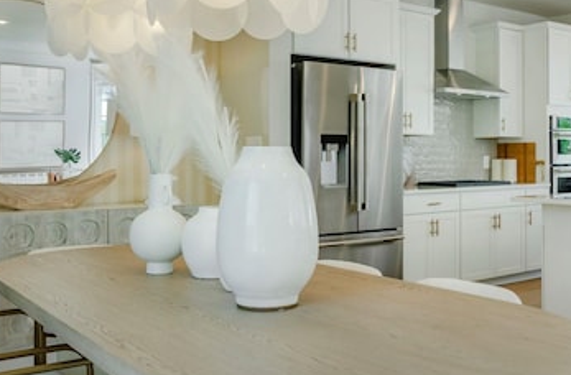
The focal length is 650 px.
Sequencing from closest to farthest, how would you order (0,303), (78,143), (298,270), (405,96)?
(298,270) → (0,303) → (78,143) → (405,96)

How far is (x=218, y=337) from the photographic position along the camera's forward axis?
1.33m

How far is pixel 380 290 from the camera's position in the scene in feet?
5.88

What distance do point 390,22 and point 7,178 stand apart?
2.85 m

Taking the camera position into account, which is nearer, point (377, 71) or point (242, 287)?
point (242, 287)

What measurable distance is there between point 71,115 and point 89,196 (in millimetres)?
533

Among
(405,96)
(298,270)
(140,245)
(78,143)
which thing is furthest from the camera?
(405,96)

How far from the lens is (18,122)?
13.6 feet

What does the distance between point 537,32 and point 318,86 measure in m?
2.80

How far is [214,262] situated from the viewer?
188 cm

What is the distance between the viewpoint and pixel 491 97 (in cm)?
603

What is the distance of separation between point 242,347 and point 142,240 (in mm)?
823

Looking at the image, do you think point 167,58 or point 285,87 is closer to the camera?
point 167,58

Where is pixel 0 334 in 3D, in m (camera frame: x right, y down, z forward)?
(-1.50, 0.78, 3.66)

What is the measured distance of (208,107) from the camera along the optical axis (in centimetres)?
169

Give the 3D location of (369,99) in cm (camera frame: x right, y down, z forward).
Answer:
(60, -63, 457)

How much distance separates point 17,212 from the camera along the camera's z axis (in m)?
3.75

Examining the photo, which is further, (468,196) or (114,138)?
(468,196)

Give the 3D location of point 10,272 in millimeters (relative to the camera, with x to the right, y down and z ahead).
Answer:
(-854, 262, 2142)

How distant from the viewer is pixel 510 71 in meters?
6.01

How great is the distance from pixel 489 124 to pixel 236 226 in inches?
202

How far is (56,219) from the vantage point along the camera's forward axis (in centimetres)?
385

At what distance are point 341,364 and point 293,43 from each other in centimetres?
351
